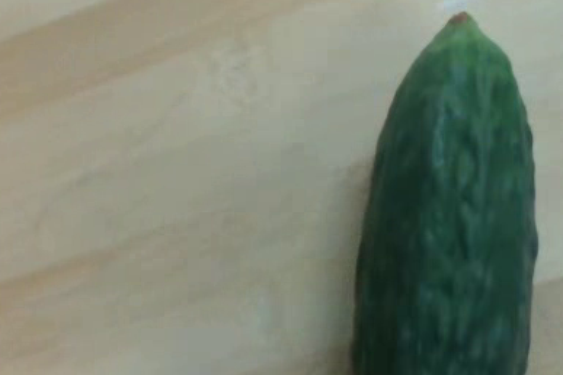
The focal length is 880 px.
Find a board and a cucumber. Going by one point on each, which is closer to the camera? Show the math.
Board: pixel (106, 252), depth ≈ 25.0 cm
Cucumber: pixel (448, 310), depth ≈ 15.3 cm
Compare the depths: 15.3 < 25.0
Answer: cucumber
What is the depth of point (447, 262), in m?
0.154
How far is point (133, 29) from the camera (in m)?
0.253
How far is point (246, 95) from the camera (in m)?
0.246
